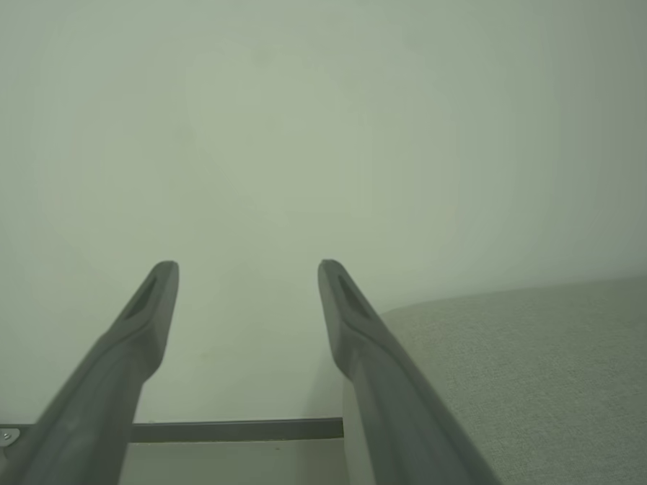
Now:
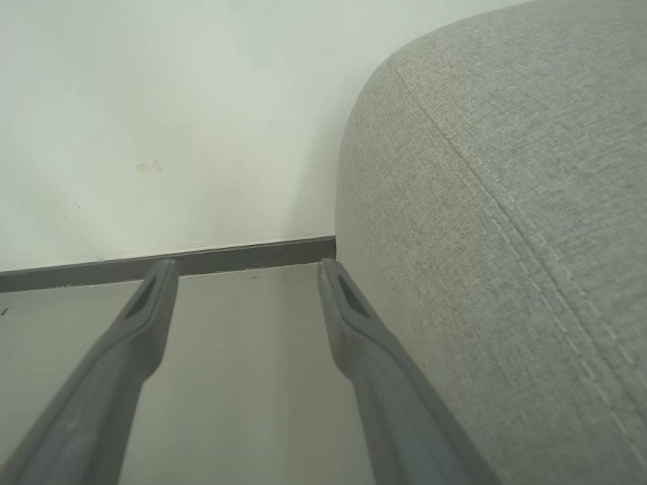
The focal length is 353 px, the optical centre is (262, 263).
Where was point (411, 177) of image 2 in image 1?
hidden
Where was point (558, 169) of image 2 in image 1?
hidden
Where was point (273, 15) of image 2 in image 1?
[304, 287]
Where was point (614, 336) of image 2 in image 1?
out of view
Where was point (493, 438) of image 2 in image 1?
out of view
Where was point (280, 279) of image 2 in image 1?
[298, 450]
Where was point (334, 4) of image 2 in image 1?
hidden
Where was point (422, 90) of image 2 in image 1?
hidden
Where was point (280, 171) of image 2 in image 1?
[302, 369]
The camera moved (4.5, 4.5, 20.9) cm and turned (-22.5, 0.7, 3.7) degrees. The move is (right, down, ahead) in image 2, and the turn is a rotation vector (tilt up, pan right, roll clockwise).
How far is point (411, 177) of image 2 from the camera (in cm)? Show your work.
Same point in image 1: hidden, so can't triangulate
Depth ≈ 17.4 cm
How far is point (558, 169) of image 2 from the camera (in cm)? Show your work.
Same point in image 1: hidden, so can't triangulate
Depth ≈ 11.7 cm
